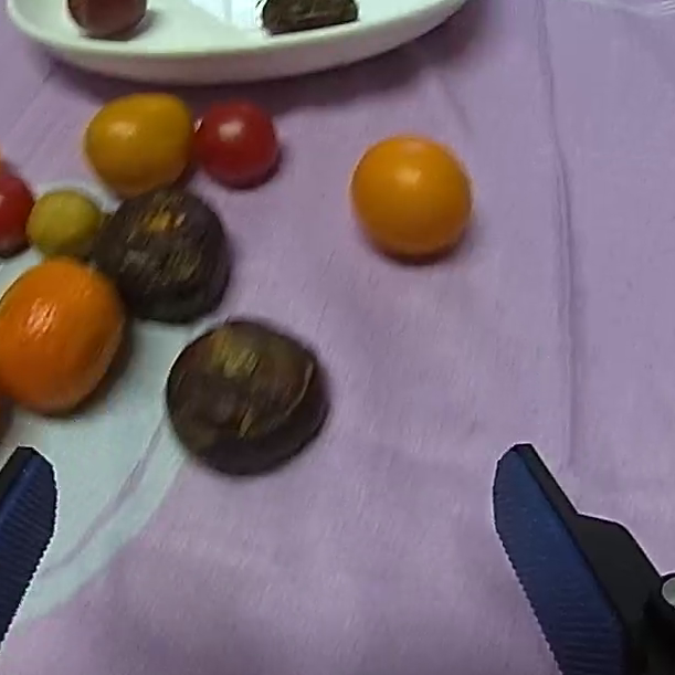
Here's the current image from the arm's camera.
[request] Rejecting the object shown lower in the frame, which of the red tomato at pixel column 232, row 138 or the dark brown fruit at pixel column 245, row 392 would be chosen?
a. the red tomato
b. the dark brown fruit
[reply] a
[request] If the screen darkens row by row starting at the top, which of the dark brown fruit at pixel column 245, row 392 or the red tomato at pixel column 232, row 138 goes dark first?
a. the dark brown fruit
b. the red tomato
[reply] b
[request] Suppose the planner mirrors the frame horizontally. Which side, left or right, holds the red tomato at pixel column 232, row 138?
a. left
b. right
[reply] b
